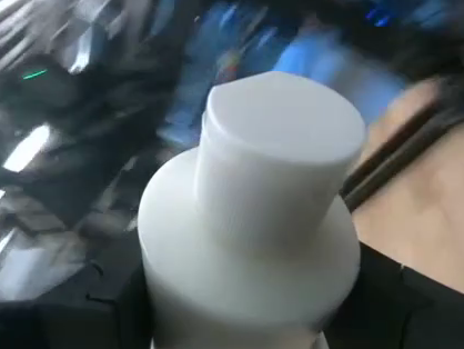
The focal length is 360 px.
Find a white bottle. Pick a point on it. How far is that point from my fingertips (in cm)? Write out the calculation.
Where the fingertips would meet: at (245, 230), depth ≈ 11.0 cm
White bottle: at (249, 231), depth ≈ 6.5 cm
Forward = object depth - fingertip depth = 6.5 - 11.0 = -4.5 cm
Right of the fingertips ≈ -0.3 cm
Down from the fingertips ≈ -0.8 cm
Total distance = √(forward² + right² + down²) = √((-4.5)² + (-0.3)² + (-0.8)²) = 4.6 cm
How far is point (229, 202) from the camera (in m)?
0.063
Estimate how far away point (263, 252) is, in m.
0.068
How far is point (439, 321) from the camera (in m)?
0.055
